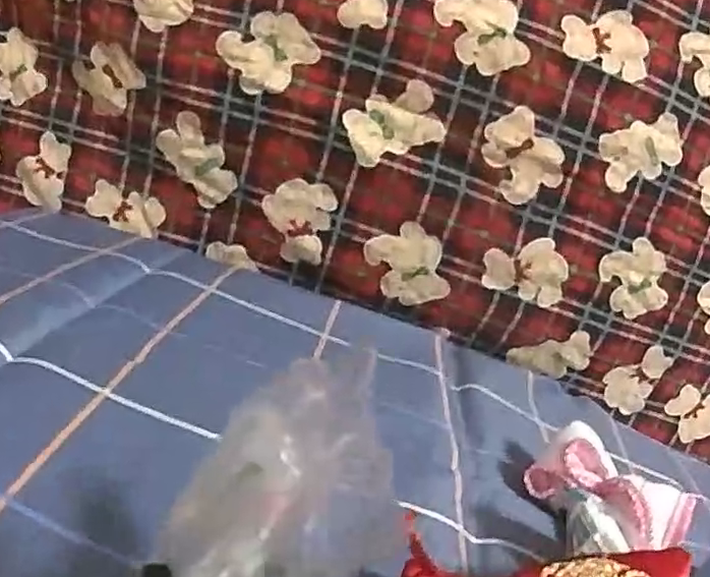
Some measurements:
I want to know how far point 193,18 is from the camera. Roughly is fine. 45 cm
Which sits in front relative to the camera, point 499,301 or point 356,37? point 356,37
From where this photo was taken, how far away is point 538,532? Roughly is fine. 29 cm
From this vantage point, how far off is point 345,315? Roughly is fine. 49 cm
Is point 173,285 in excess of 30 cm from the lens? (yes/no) yes
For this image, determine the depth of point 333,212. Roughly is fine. 50 cm
